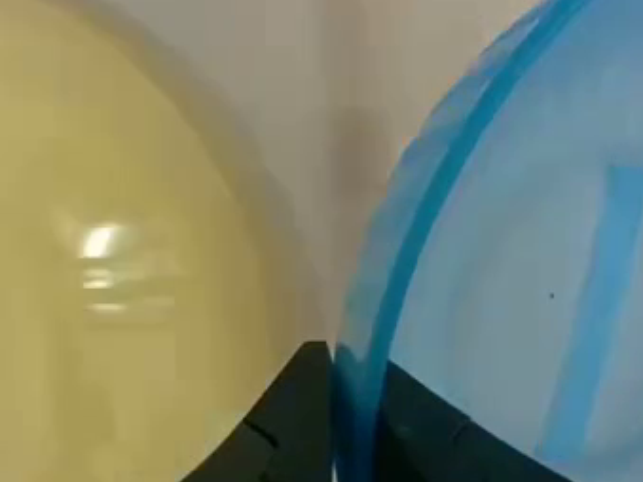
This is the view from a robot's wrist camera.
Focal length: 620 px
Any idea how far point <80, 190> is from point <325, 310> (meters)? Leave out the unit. 0.102
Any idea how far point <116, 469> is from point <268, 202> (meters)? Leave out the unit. 0.113
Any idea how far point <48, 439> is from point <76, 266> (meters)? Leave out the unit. 0.062
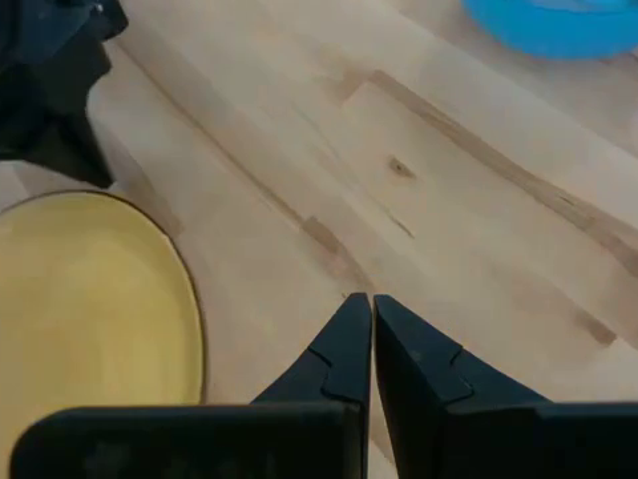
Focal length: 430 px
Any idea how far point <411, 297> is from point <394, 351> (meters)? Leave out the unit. 0.180
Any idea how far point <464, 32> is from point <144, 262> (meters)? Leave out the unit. 0.277
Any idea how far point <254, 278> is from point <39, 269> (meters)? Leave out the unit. 0.148
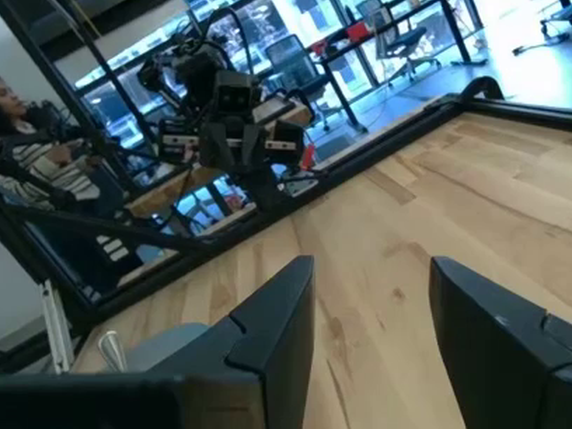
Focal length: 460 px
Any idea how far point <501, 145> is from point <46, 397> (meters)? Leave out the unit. 0.637
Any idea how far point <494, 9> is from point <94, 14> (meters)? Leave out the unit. 3.758
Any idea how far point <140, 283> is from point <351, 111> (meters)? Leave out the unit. 3.979
